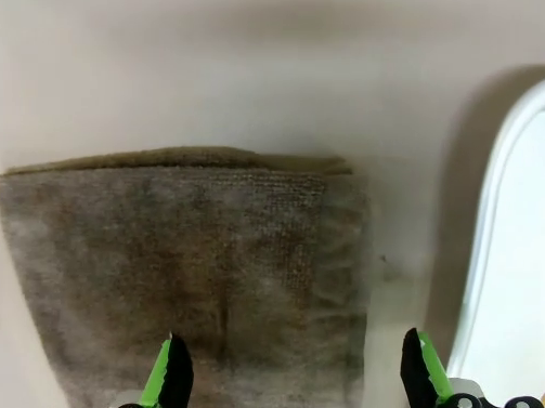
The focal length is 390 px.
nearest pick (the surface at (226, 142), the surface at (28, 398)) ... surface at (226, 142)
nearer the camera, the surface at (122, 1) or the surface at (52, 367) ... surface at (122, 1)
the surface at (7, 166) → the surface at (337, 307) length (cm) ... 16.5
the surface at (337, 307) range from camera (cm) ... 15.6
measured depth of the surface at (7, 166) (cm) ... 15.8
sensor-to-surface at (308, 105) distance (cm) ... 14.7
